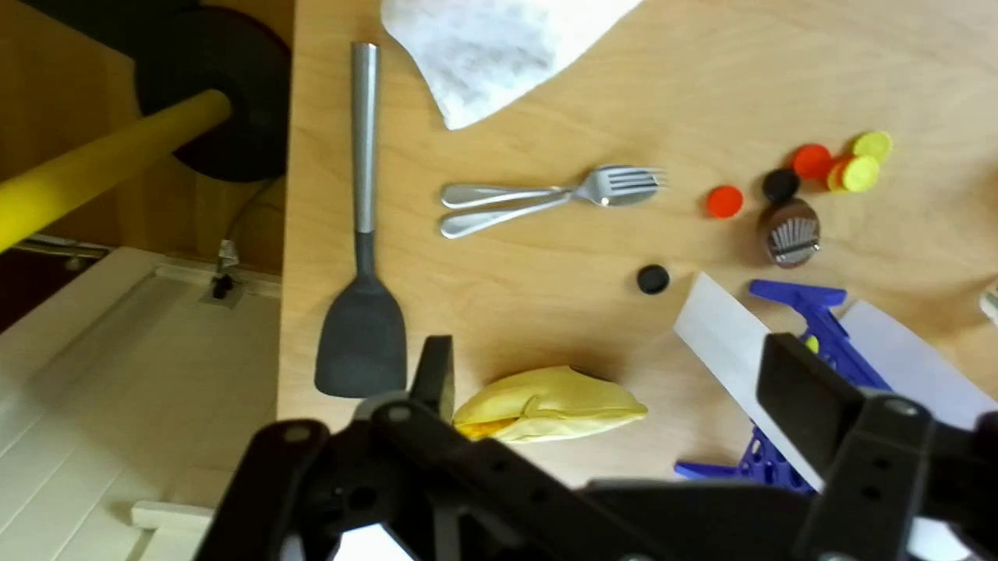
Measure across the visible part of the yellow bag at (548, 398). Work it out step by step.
Real span ≈ 7.9 cm
Endpoints: (545, 368), (552, 439)
Span in the image = √((552 - 545)² + (439 - 368)²) = 71 px
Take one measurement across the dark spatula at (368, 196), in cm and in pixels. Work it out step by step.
Real span ≈ 33.3 cm
Endpoints: (359, 397), (376, 46)
Span in the image = √((376 - 359)² + (397 - 46)²) = 351 px
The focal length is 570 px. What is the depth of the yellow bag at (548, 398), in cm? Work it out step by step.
Distance = focal length · real span / span in the image = 570 · 7.9 / 71 = 63.4 cm
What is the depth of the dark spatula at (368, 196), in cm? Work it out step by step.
Distance = focal length · real span / span in the image = 570 · 33.3 / 351 = 54.1 cm
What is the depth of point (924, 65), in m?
0.476
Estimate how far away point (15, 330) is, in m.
1.064
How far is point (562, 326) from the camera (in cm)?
59.9
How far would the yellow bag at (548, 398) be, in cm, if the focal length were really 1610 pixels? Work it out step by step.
Distance = focal length · real span / span in the image = 1610 · 7.9 / 71 = 179.1 cm
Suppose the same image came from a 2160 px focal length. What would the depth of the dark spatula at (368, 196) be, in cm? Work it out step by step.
Distance = focal length · real span / span in the image = 2160 · 33.3 / 351 = 204.9 cm
